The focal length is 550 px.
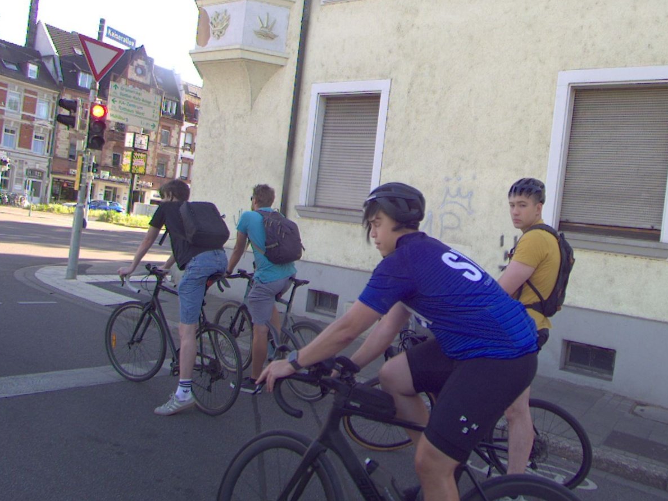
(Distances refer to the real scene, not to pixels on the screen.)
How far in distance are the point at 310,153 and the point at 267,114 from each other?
1.25 metres

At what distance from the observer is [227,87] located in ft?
33.1

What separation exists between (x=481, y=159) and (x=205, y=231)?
4071 mm

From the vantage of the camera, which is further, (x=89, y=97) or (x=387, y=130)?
(x=89, y=97)

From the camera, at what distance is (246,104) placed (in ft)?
32.5

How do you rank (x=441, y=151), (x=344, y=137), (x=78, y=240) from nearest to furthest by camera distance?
(x=441, y=151), (x=344, y=137), (x=78, y=240)

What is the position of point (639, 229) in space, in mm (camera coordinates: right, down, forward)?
(3535, -231, 6035)

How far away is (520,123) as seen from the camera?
6782 mm

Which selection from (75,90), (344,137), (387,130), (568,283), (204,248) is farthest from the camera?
(75,90)

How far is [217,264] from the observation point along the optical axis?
4532 millimetres

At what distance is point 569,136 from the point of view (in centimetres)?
654

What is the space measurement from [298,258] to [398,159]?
3.35 m

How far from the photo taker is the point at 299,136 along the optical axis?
9.13m

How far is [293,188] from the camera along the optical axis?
361 inches

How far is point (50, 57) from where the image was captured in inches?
2354

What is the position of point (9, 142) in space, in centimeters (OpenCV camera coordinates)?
(-3244, -1059, 6092)

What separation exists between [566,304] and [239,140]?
787 centimetres

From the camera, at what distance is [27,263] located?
12.9m

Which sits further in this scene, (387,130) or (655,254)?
(387,130)

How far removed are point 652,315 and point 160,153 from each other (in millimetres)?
67083

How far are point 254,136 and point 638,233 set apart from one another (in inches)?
253

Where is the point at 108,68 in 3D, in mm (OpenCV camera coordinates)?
(-4102, -3228, 10819)

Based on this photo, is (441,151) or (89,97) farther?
(89,97)
